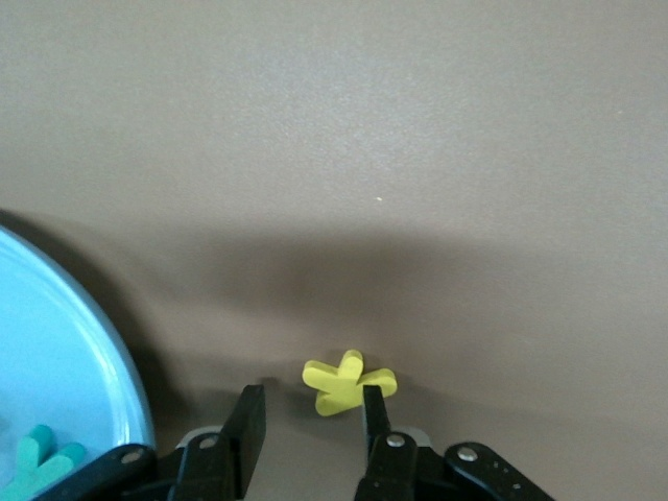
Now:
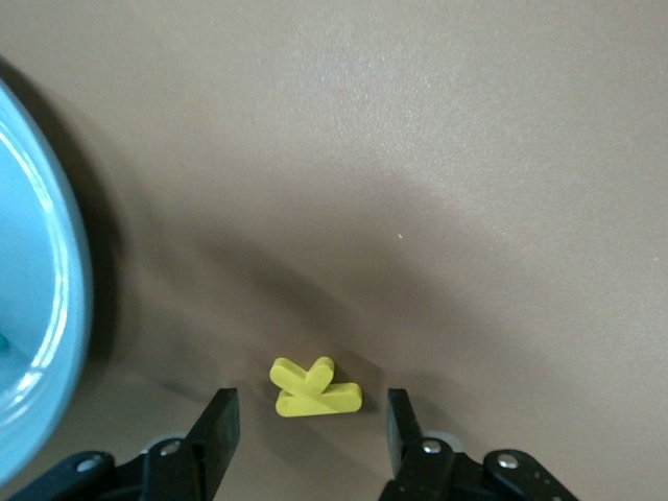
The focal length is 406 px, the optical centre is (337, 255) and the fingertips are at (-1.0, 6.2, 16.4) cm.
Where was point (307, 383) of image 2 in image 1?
[340, 378]
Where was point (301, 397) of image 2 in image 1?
[336, 393]
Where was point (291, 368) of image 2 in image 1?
[322, 368]
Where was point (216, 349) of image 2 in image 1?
[256, 363]
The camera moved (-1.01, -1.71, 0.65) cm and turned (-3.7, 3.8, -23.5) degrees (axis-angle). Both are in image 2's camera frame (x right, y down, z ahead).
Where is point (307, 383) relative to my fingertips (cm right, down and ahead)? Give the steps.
In image 1: (340, 378)
Lens distortion: small
Without the rotation = (340, 378) rotated by (3.7, -3.8, 23.5) degrees = (270, 337)
Shift in y = 337 - 383 = -46 px
Pixels from centre = 337 - 255 = 82 px
Depth = (focal length * move down - pixels from centre * move ahead) / shift = (406 * (-1.71) - 82 * 0.65) / (-46) = (-694.26 - 53.3) / (-46) = -747.56 / (-46) = 16.3 cm
Right of the camera = (x - centre x) * depth / focal length = (307 - 337) * 16.3 / 406 = -1.2 cm
Down from the camera = (y - centre y) * depth / focal length = (383 - 255) * 16.3 / 406 = 5.1 cm
From the fingertips = (right, down, depth) - fingertips = (-1.2, 5.1, 16.3) - (-1.0, 6.2, 16.4) = (-0.2, -1.1, -0.1) cm
Between the fingers? maybe
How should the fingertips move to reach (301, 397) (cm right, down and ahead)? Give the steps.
In image 1: (336, 393)
Lens distortion: small
Without the rotation = (336, 393) rotated by (3.7, -3.8, 23.5) degrees = (261, 349)
Shift in y = 349 - 397 = -48 px
Pixels from centre = 349 - 255 = 94 px
Depth = (focal length * move down - pixels from centre * move ahead) / shift = (406 * (-1.71) - 94 * 0.65) / (-48) = (-694.26 - 61.1) / (-48) = -755.36 / (-48) = 15.7 cm
Right of the camera = (x - centre x) * depth / focal length = (301 - 337) * 15.7 / 406 = -1.4 cm
Down from the camera = (y - centre y) * depth / focal length = (397 - 255) * 15.7 / 406 = 5.5 cm
From the fingertips = (right, down, depth) - fingertips = (-1.4, 5.5, 15.7) - (-1.0, 6.2, 16.4) = (-0.4, -0.7, -0.7) cm
Between the fingers? yes
